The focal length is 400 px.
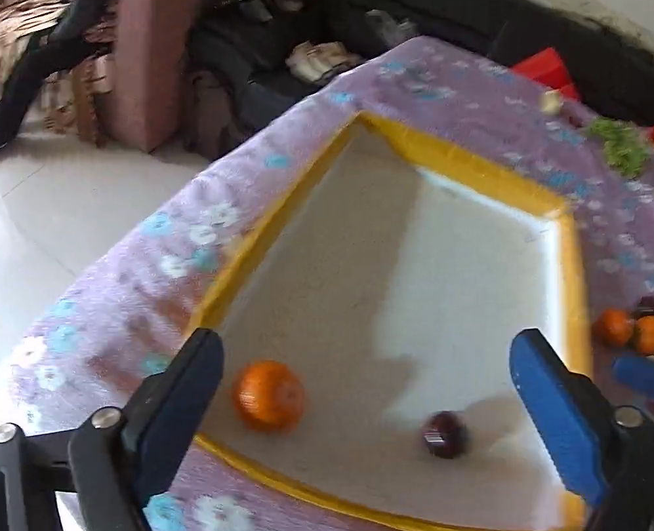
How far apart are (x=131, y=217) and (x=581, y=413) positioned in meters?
1.36

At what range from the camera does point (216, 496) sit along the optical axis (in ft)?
0.56

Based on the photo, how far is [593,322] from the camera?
0.988ft

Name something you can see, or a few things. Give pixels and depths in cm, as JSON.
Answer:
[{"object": "orange", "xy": [269, 395], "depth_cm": 18.7}, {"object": "armchair", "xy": [148, 21], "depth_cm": 98.8}, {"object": "dark plum", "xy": [444, 433], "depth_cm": 19.8}]

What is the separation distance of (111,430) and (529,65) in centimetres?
136.3

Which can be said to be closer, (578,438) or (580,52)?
(578,438)

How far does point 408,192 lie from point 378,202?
3.8cm

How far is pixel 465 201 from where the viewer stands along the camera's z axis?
368mm

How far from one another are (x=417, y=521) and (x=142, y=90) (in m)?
1.42

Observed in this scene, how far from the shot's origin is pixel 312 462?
0.20 meters

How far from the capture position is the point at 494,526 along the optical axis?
18.2 centimetres

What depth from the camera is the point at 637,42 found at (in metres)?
1.16

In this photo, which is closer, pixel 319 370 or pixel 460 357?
pixel 319 370

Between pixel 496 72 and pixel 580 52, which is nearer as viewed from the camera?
pixel 496 72

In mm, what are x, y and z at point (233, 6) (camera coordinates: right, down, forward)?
(-344, -867, 1143)

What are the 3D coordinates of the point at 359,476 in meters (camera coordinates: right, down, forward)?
(0.015, 0.114, 0.196)

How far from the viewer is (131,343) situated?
21.2 cm

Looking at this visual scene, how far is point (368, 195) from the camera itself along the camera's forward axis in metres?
0.34
